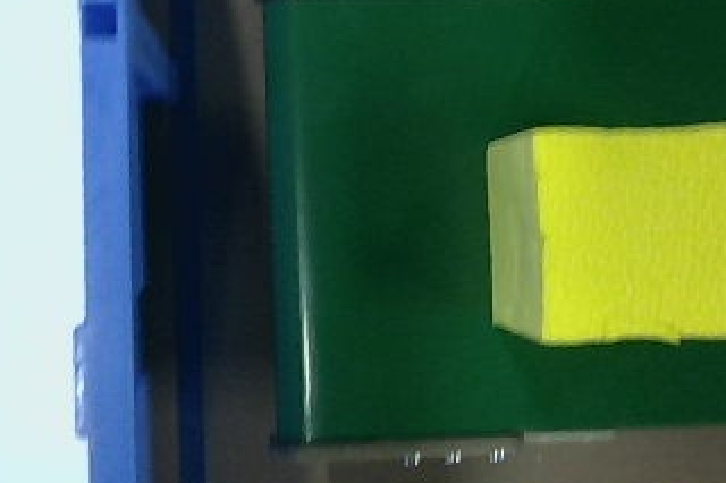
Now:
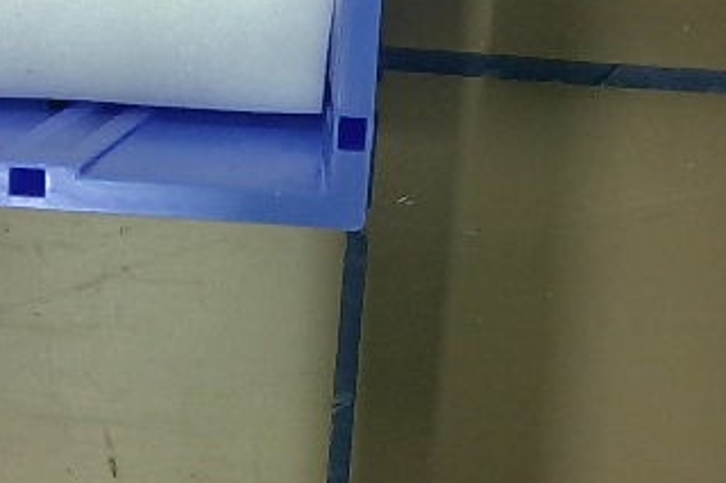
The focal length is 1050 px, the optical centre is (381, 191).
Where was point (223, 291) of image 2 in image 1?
out of view
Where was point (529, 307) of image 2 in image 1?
out of view
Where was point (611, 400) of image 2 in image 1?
out of view
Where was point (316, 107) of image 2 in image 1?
out of view
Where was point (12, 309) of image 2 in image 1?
out of view
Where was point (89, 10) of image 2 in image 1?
out of view
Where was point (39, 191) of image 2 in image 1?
out of view
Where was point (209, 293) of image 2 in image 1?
out of view
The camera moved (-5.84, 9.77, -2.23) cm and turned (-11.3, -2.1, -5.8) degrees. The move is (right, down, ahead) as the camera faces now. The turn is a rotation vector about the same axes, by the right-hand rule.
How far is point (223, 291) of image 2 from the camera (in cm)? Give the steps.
Match in image 1: out of view, so can't triangulate
Depth by eye ≈ 46.5 cm
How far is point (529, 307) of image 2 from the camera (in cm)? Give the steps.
Match in image 1: out of view, so can't triangulate
Depth by eye ≈ 47.1 cm
